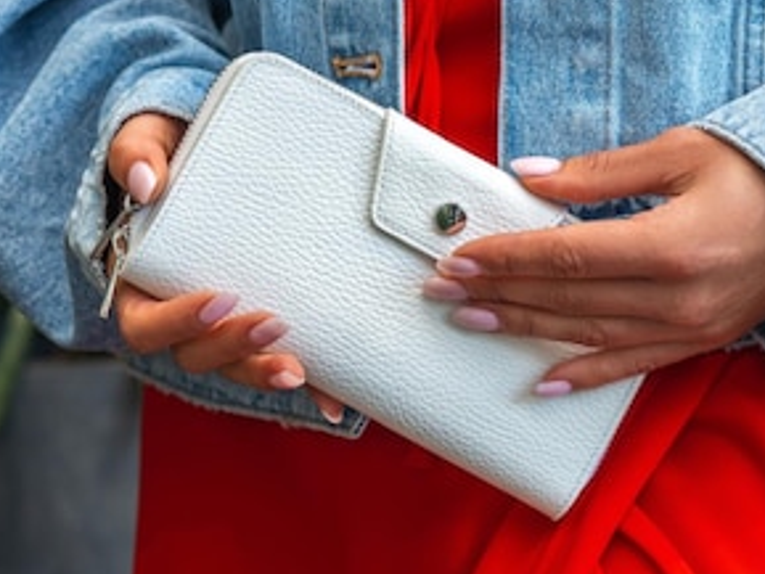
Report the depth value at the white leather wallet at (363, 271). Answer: Approx. 1.168 m
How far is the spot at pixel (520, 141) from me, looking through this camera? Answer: Approx. 1.197 m
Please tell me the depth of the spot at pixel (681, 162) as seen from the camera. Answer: Approx. 1.134 m
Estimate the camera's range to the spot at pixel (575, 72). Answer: Approx. 1.187 m
